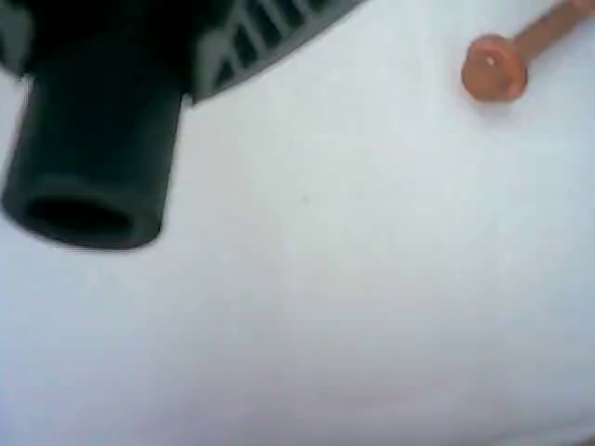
### Tell me the distance from the camera to pixel <544, 177>.
20.0 centimetres

### Tell me the distance from the viewpoint to pixel <86, 148>.
6.4 centimetres

### Would you say pixel <456, 95> lies more than 30 centimetres from where the camera is? Return a boolean.
false

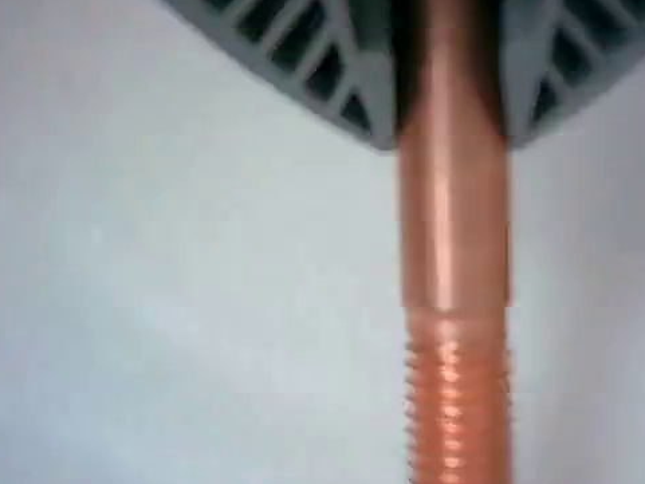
### Tell me the distance from the camera to pixel <183, 377>.
17.5 centimetres

### Tell me the distance from the viewpoint to pixel <236, 298>.
16.6 centimetres

### Would you say pixel <43, 229> lies more than 20 centimetres from where the camera is? Return a boolean.
false

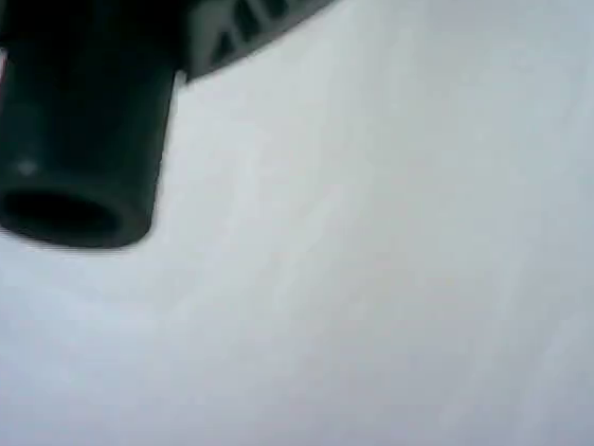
### Tell me the distance from the camera to the black sleeve at <74, 143>.
7.0 centimetres

### Tell me the distance from the viewpoint to pixel <194, 92>.
25.4 centimetres

### Would you say pixel <543, 384> lies more than 10 centimetres from where the camera is? Return a boolean.
true

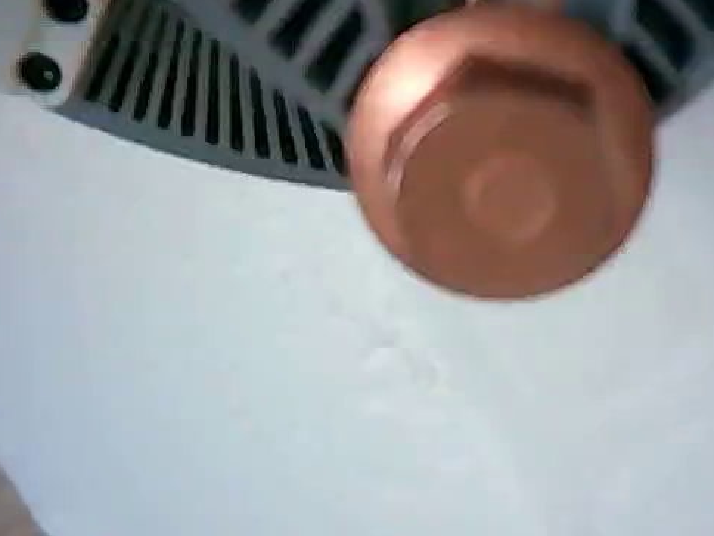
### Tell me the distance from the camera to pixel <363, 372>.
31.7 centimetres

### Tell me the distance from the viewpoint to pixel <19, 334>.
28.5 centimetres

### Would you say pixel <39, 220> lies more than 71 centimetres from where the camera is? Return a boolean.
false

